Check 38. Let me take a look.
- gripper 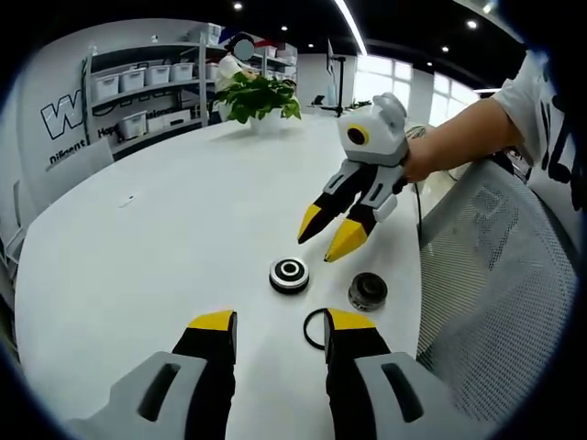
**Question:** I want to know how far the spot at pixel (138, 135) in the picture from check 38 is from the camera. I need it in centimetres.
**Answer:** About 147.4cm.

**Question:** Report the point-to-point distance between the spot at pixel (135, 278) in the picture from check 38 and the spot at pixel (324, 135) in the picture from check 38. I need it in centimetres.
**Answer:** About 88.5cm apart.

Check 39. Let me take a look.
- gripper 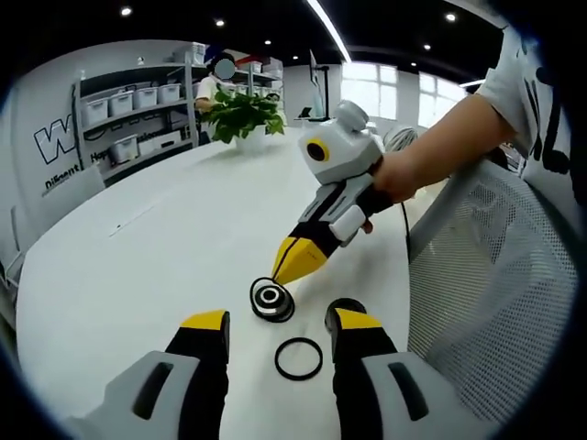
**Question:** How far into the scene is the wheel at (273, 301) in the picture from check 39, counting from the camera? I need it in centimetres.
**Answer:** Around 18.5cm.

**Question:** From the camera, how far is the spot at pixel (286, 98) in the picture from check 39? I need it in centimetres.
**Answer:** It's about 436.5cm away.

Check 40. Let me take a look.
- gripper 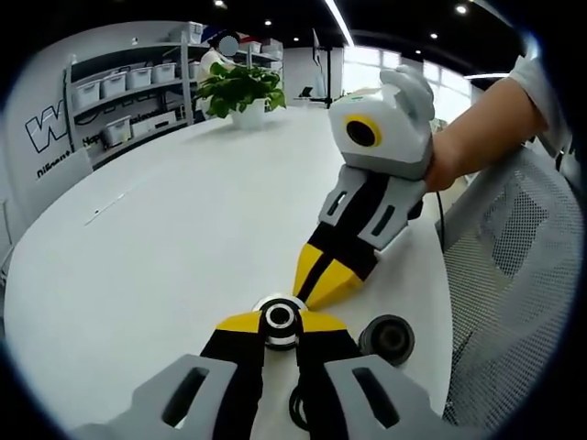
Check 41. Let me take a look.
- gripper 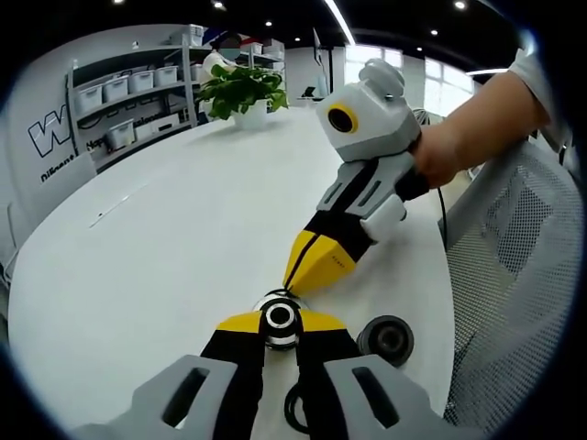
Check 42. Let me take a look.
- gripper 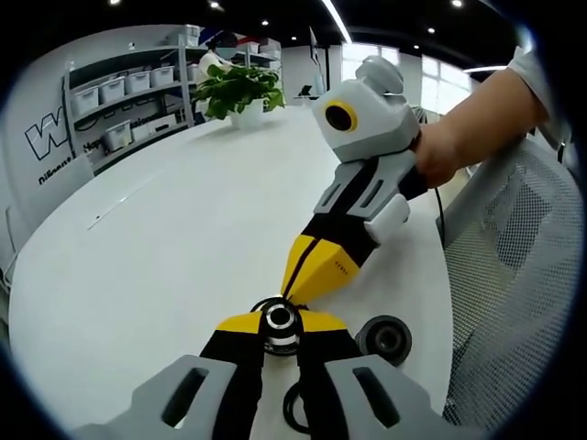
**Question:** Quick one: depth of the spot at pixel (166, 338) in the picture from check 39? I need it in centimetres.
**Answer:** It's about 15.3cm away.

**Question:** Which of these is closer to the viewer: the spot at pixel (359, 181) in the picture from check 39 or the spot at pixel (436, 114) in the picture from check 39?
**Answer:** It looks like the spot at pixel (359, 181) in the picture from check 39 is nearer.

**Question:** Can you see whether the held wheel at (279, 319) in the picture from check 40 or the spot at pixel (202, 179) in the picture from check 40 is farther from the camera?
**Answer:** The spot at pixel (202, 179) in the picture from check 40 is farther.

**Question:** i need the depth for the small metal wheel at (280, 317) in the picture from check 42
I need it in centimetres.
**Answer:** Estimated at 12.4cm.

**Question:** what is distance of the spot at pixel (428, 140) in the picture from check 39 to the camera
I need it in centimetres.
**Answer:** Around 18.8cm.

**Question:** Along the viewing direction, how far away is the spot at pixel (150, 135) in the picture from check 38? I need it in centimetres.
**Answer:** Depth: 153.0cm.

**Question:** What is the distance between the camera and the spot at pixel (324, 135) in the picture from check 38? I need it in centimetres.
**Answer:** It's roughly 83.8cm from the lens.

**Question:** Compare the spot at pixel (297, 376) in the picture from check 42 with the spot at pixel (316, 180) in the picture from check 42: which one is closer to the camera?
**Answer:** Closer: the spot at pixel (297, 376) in the picture from check 42

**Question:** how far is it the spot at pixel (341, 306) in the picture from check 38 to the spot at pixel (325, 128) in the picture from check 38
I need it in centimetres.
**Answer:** Roughly 105.0cm in a straight line.

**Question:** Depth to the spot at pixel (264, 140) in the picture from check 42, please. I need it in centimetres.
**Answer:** It's about 53.7cm away.

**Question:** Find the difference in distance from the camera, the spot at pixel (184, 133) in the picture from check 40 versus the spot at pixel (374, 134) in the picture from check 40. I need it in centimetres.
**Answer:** The spot at pixel (184, 133) in the picture from check 40 is 68.4cm farther back.

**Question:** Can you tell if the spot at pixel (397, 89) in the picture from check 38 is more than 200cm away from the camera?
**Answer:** Yes.

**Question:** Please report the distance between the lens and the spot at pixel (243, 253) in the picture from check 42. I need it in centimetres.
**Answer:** It's about 19.4cm away.

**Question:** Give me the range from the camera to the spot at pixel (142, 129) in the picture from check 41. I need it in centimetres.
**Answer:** That's 150.3cm.

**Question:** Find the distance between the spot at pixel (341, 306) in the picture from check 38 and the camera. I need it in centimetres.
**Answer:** Looks like 18.7cm.

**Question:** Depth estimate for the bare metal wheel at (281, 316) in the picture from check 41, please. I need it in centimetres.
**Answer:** About 12.5cm from the camera.

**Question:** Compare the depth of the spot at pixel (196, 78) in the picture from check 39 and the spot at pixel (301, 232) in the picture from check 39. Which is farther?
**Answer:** The spot at pixel (196, 78) in the picture from check 39 is further away.

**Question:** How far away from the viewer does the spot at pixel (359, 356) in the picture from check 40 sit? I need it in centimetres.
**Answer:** It's roughly 6.0cm from the lens.

